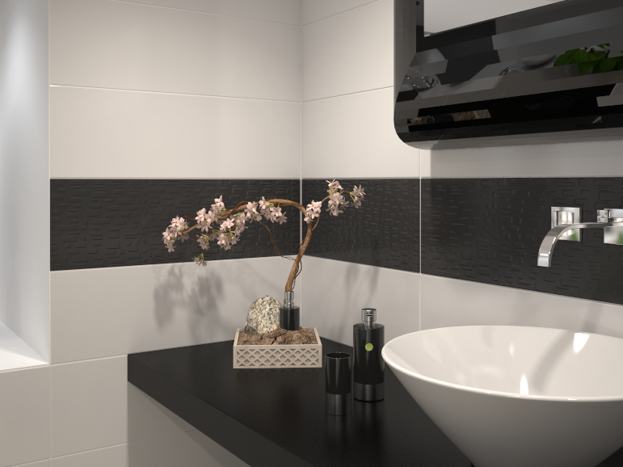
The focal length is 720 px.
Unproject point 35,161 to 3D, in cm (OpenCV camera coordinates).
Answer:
(-88, -23, 227)

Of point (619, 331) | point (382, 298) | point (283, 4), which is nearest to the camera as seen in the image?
point (619, 331)

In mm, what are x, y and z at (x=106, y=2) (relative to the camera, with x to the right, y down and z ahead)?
(-641, -722, 2185)

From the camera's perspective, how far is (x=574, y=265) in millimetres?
1667

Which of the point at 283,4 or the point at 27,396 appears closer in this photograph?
the point at 27,396

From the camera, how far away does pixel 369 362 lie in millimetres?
1807

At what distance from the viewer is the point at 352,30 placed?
2.33 m

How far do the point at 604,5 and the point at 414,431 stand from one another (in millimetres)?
956

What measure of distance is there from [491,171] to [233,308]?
41.9 inches

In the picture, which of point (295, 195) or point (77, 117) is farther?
point (295, 195)

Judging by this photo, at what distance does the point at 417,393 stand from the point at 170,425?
4.35 feet

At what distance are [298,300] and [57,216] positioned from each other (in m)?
0.92

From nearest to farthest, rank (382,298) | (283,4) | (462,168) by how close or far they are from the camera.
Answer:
(462,168) → (382,298) → (283,4)

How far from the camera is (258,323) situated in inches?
88.5

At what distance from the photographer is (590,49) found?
4.34ft

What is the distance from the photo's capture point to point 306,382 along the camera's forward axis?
6.51 ft

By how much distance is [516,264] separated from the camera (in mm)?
1809

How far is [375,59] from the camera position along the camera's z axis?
2.24m

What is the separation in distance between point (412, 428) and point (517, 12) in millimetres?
921

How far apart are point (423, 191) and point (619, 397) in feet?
3.38

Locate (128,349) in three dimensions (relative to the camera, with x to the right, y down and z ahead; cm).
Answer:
(-58, 37, 230)

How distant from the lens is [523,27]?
56.5 inches
